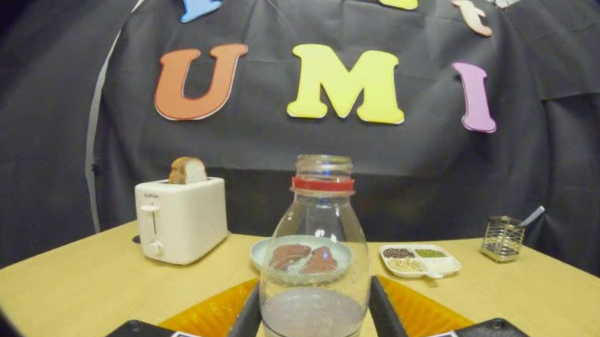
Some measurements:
Say how far the spot at [378, 236] is from the spot at [431, 109]. I need it in cm. Tell me briefly. -> About 49.9 cm apart.
What is the direct line distance between the spot at [511, 271] and the spot at [390, 119]? I need it in cm. Answer in a sentence. -> I get 57.2 cm.
Tell me the distance from the camera to the spot at [511, 271]. I need it in cm. Answer in a sentence. -> That's 27.1 cm.
How far is it from the spot at [398, 232] over to the spot at [213, 34]? I need it in cm. Answer in a sentence. -> I'd say 97.2 cm.
What is the distance between the camera and the spot at [431, 109]? I need it in cm. Answer in a sentence. -> It's 70.0 cm away.
